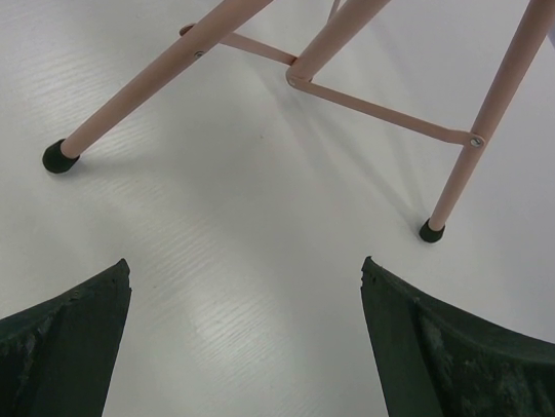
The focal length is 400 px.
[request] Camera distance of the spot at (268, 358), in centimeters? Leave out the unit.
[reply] 33.0
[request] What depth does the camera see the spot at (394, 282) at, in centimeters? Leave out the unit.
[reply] 11.9
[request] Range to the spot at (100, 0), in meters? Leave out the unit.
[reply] 0.322
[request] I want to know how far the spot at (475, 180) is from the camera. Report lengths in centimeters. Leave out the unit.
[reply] 43.5
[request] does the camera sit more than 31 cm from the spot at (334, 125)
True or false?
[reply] True.
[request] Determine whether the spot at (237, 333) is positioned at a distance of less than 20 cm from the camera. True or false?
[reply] False.
